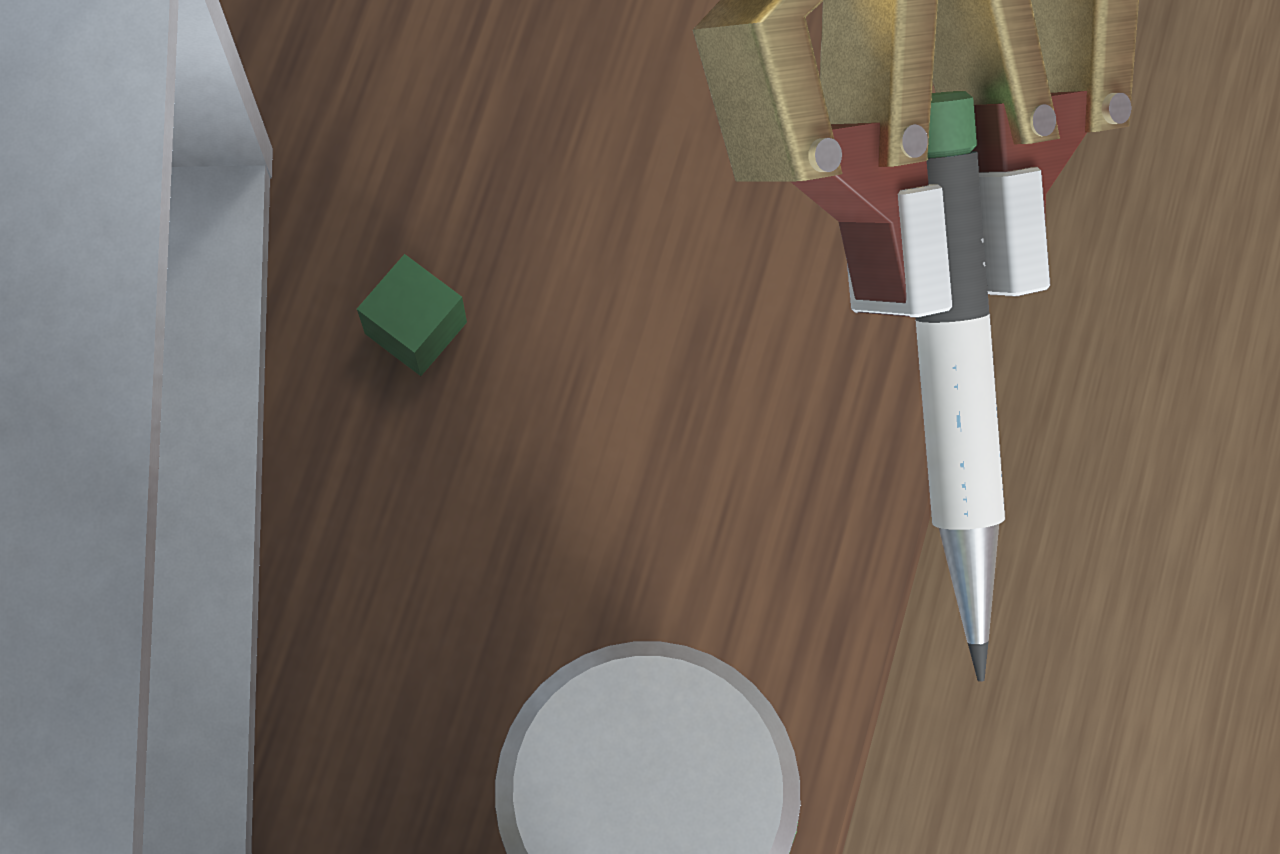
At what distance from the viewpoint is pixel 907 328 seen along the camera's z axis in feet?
2.03

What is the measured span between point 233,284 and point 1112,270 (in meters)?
0.97

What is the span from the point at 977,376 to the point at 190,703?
1.068 ft

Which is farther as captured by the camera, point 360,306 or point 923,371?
point 360,306

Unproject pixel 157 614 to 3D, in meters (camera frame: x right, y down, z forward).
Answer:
(-0.131, 0.051, 0.583)

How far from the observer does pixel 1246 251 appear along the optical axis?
1.48 metres

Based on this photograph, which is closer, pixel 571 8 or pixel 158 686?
pixel 158 686

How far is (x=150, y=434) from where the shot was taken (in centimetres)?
45.5

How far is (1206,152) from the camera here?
1497 mm

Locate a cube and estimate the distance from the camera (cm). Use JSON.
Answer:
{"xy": [412, 314], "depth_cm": 59.7}

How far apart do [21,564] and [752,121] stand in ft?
0.74

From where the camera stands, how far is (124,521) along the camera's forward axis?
45.0 centimetres

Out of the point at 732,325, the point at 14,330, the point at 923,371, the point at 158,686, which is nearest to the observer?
the point at 923,371

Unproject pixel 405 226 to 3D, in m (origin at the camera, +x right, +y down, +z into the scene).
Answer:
(-0.069, -0.059, 0.627)

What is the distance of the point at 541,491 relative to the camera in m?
0.60

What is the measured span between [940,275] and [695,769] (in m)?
0.19

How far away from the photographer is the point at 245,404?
600 mm

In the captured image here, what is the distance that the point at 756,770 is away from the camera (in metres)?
0.46
